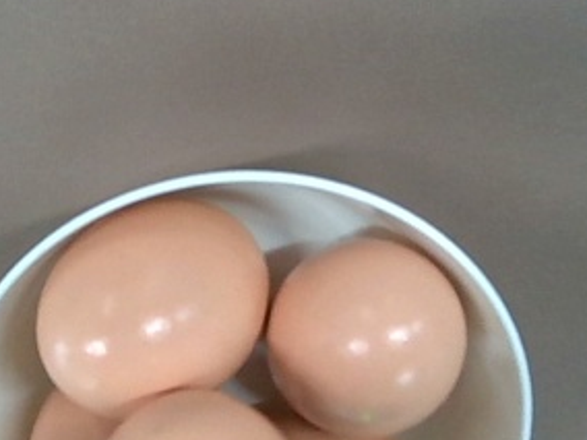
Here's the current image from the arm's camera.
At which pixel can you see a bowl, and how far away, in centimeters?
497,356, 17.8 cm
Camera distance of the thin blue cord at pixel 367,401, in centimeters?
Thin blue cord not found
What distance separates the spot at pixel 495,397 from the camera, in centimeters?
17.9
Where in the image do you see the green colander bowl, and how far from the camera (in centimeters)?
Green colander bowl not found
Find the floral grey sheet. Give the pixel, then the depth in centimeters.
No floral grey sheet visible
